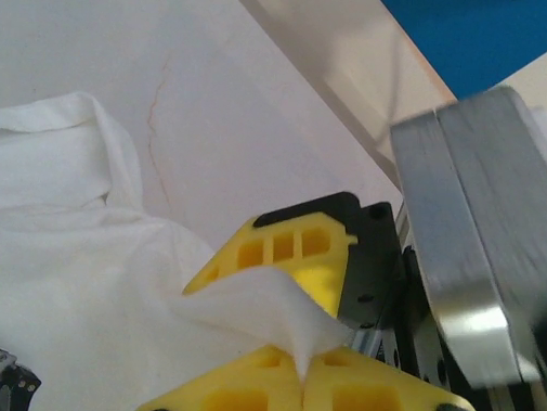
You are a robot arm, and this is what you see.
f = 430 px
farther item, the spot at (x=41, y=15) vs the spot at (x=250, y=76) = spot at (x=250, y=76)
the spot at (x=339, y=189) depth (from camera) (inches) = 20.8
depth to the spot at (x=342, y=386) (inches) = 2.8
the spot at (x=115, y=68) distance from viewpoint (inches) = 15.4
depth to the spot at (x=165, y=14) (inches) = 18.4
